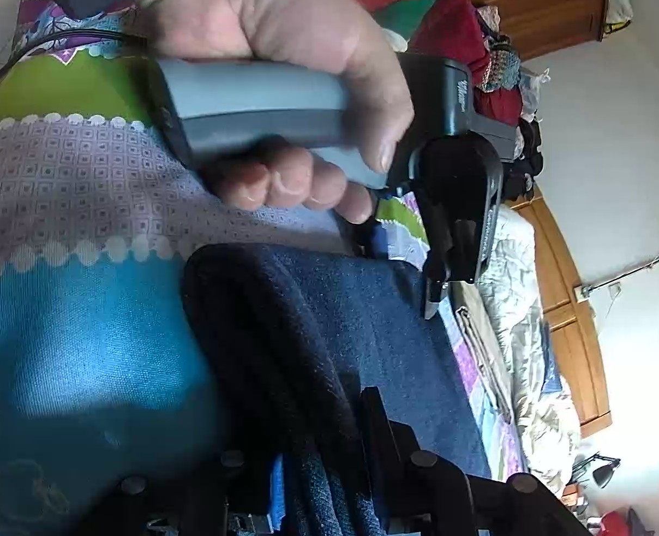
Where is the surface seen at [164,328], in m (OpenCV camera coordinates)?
(-0.049, 0.017, 0.091)

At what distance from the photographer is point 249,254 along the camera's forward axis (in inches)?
4.05

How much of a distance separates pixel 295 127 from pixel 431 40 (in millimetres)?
1127

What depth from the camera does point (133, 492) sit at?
57 mm

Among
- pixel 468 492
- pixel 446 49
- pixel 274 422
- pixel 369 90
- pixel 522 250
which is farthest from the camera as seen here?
pixel 522 250

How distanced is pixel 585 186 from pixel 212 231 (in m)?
2.11

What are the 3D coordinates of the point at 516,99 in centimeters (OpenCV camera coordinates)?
(85.7, -81.4, 126.0)

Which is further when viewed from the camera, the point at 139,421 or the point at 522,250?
the point at 522,250

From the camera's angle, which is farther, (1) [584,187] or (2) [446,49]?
(1) [584,187]

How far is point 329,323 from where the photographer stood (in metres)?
0.12

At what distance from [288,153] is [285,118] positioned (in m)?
0.01

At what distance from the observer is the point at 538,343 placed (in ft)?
3.97

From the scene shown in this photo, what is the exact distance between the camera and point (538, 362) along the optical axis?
1.17 meters

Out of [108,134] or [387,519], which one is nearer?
[387,519]

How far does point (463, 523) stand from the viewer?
4.9 cm

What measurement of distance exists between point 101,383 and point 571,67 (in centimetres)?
261.7

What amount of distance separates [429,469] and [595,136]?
90.25 inches

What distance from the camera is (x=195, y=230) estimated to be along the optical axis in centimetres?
11.4

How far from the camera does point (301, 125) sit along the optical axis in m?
0.12

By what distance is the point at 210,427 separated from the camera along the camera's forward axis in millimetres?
88

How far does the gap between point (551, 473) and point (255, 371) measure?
5.373 ft

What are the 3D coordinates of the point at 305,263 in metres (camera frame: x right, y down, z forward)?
(-0.009, -0.002, 0.129)

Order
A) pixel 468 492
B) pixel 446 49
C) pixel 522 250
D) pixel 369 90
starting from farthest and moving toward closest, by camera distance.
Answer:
pixel 522 250 > pixel 446 49 > pixel 369 90 > pixel 468 492
